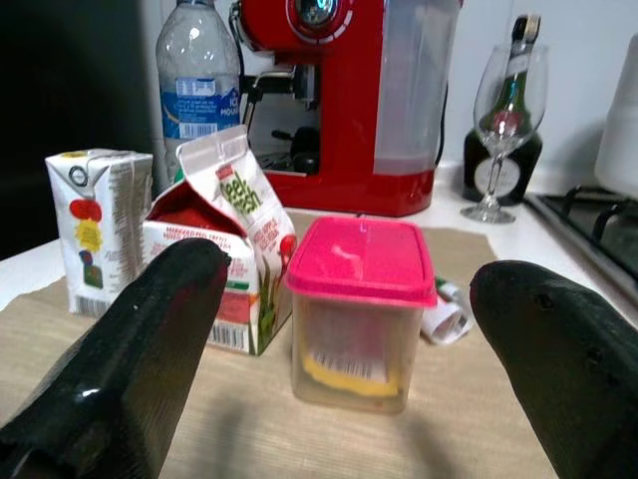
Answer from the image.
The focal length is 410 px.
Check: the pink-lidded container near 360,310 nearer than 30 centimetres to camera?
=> yes
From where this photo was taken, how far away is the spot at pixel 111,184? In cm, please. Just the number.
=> 20.9
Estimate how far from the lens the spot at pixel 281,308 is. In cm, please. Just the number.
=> 22.7
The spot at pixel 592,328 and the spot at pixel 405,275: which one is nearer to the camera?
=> spot at pixel 592,328
